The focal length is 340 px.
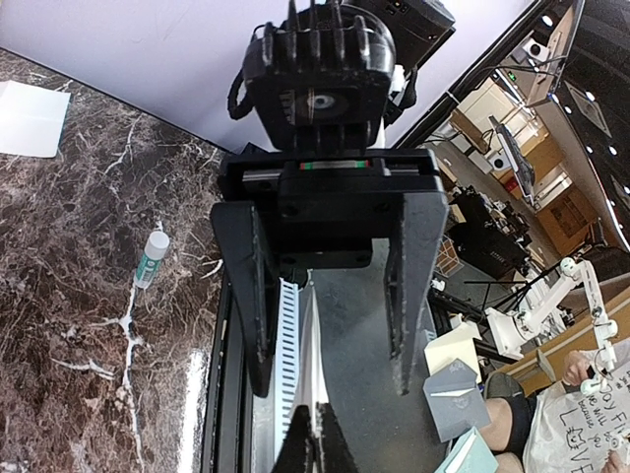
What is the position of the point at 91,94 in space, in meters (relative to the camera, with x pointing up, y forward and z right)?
(0.277, 0.519, -0.416)

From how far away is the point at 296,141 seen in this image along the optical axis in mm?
154

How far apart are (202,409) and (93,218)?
28.2cm

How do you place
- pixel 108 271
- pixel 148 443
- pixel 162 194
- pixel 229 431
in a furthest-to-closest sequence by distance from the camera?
pixel 162 194, pixel 108 271, pixel 229 431, pixel 148 443

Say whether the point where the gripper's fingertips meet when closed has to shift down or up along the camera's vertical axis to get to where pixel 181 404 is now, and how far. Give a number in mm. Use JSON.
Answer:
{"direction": "down", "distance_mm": 129}

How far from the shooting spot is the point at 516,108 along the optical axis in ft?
13.12

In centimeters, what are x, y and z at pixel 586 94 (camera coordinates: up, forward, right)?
(213.6, 350.3, 415.8)

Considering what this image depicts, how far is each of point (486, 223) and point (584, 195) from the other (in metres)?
2.39

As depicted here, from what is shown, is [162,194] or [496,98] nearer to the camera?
[162,194]

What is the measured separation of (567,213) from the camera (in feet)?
13.12

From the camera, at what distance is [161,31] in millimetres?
530

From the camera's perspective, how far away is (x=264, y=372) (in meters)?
0.13

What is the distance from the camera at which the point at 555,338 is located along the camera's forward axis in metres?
1.86

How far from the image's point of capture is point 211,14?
0.52 m

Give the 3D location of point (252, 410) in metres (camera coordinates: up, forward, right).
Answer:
(-0.207, 0.367, -0.065)

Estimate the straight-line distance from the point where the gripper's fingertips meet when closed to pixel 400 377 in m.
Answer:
0.04

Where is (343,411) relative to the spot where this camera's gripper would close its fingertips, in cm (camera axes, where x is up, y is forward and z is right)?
(-19.3, 34.6, 4.9)

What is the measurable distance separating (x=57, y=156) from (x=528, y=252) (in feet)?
14.01

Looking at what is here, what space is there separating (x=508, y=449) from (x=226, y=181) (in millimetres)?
1041

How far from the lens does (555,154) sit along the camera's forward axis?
410.9cm

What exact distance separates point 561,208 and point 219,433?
5.47 m

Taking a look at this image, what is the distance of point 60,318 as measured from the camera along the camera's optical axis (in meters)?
0.29

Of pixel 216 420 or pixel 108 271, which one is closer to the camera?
pixel 216 420

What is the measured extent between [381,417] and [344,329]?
0.16 m

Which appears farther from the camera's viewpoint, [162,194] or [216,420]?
[162,194]

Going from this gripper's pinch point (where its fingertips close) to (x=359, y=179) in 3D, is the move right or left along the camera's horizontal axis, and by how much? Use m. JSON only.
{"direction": "right", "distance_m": 0.020}

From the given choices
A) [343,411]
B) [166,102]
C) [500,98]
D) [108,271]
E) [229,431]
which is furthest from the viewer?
[500,98]
